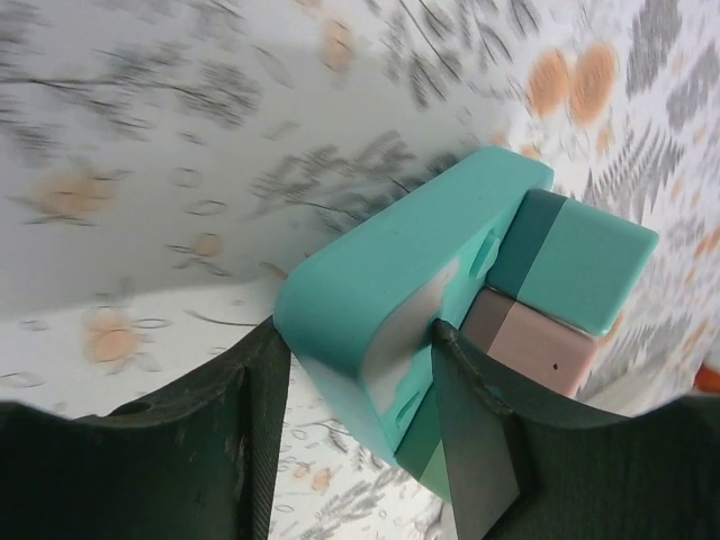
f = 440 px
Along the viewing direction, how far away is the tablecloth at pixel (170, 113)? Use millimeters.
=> About 120 millimeters
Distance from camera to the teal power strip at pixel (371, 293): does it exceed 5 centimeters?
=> Yes
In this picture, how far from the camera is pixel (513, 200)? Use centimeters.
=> About 16 centimeters
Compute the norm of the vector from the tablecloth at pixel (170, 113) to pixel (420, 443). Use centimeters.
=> About 14 centimeters
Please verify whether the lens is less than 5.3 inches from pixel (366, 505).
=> No
